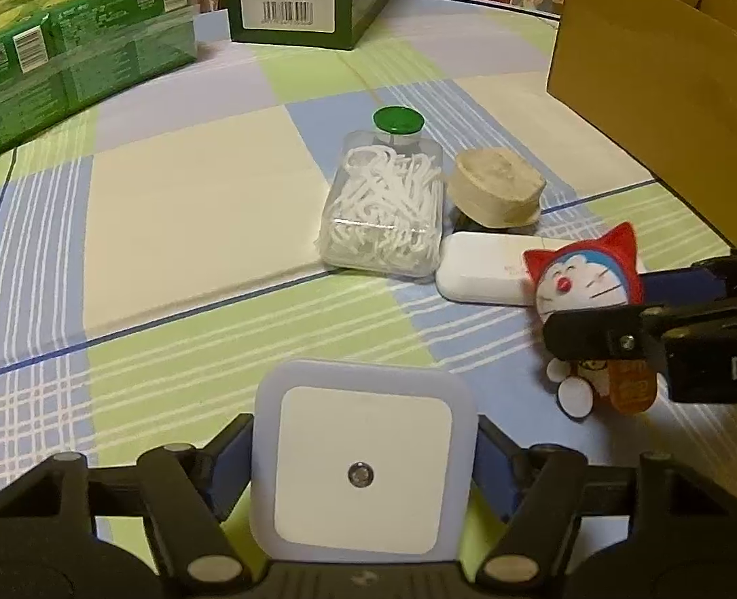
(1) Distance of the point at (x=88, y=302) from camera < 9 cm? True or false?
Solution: False.
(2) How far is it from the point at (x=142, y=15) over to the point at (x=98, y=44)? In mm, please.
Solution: ~45 mm.
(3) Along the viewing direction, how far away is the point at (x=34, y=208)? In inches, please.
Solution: ~10.8 in.
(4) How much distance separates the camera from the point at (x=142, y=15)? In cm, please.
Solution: ~34.2 cm.
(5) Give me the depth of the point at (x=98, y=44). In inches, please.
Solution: ~12.9 in.
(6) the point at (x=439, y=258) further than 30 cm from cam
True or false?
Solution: False.
